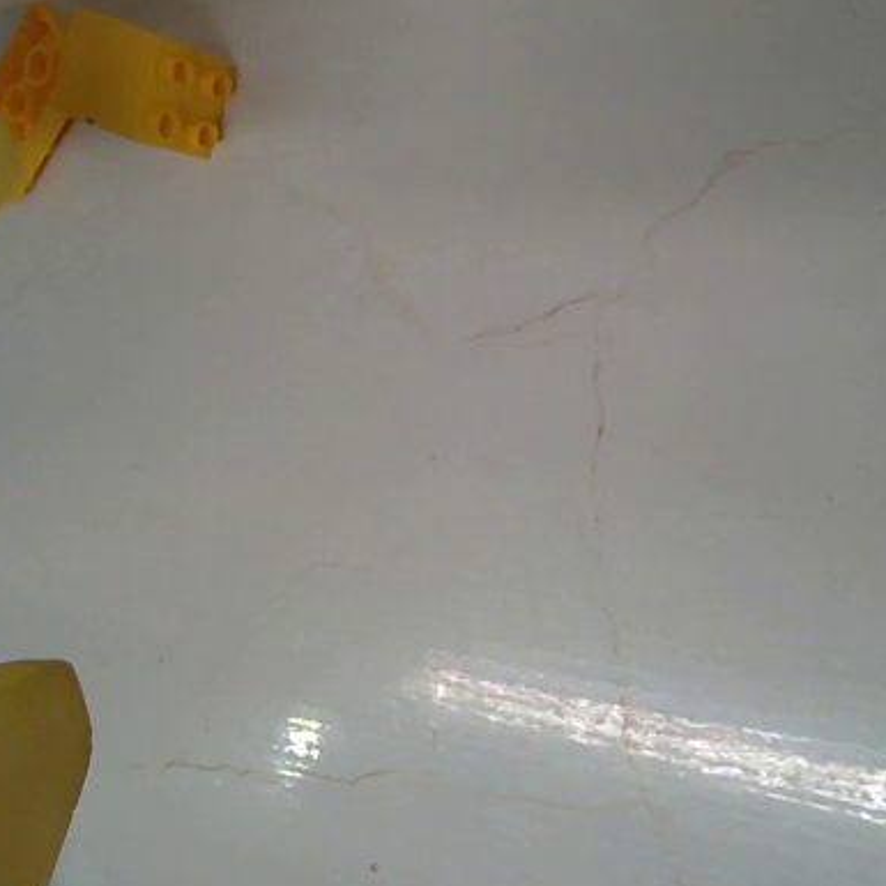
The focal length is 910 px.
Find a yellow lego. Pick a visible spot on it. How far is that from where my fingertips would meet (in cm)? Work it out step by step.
Where the fingertips would meet: pixel (533, 710), depth ≈ 9.4 cm
Yellow lego: pixel (159, 93), depth ≈ 27.0 cm
Forward = object depth - fingertip depth = 27.0 - 9.4 = 17.6 cm
Right of the fingertips ≈ -10.9 cm
Down from the fingertips ≈ -12.2 cm
Straight-line distance = √(forward² + right² + down²) = √(17.6² + (-10.9)² + (-12.2)²) = 24.0 cm
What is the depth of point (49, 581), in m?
0.332
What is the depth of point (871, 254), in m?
0.208
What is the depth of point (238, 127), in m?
0.287
